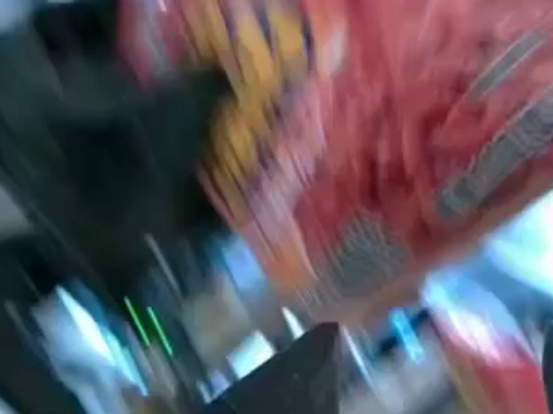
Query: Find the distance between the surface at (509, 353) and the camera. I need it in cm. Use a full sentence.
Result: Along the camera's viewing axis, the surface at (509, 353) is 40.5 cm out.
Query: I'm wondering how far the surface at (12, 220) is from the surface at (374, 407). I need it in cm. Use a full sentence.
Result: The actual distance between the surface at (374, 407) and the surface at (12, 220) is close to 57.6 cm.
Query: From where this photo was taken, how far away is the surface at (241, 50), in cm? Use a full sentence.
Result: From the viewpoint of this photo, the surface at (241, 50) is 15.7 cm away.
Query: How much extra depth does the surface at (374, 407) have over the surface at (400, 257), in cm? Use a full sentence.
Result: The additional distance from the camera to the surface at (374, 407), beyond the surface at (400, 257), is 55.7 cm.
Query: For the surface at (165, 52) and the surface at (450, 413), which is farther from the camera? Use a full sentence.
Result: Between the surface at (450, 413) and the surface at (165, 52), the one that lies farther from the camera is the surface at (450, 413).
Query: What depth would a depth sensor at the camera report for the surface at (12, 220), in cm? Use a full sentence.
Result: The camera sees the surface at (12, 220) at a depth of 20.0 cm.
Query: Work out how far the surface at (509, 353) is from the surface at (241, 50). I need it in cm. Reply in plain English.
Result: Straight-line distance, the surface at (509, 353) to the surface at (241, 50): 33.6 cm.
